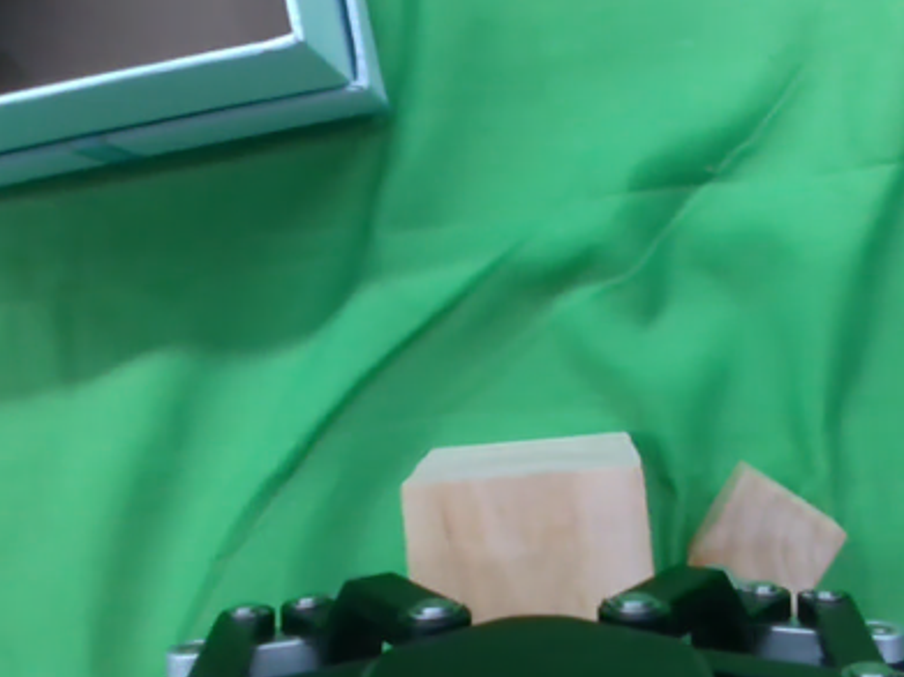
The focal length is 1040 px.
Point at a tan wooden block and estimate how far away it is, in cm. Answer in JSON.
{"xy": [768, 537], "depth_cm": 27.9}
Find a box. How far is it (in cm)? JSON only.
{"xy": [146, 12], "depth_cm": 30.4}
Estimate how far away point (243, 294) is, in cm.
30.6
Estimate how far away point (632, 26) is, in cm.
30.7
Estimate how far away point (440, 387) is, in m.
0.306
